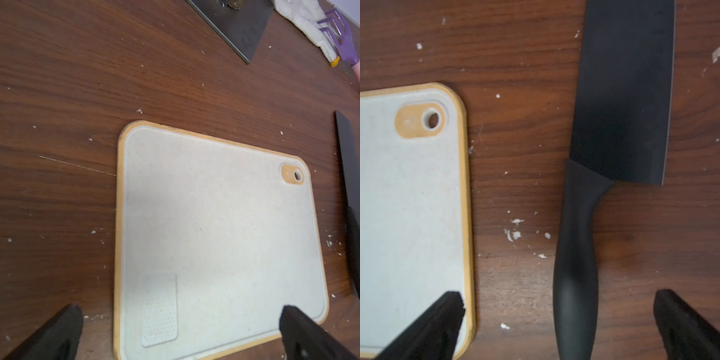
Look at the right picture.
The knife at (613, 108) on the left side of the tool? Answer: No
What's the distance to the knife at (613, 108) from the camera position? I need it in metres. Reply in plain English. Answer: From the lens, the knife at (613, 108) is about 0.149 m away.
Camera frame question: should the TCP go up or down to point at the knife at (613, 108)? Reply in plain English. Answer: Aiming the end effector at the knife at (613, 108) requires, in the camera image, a move up.
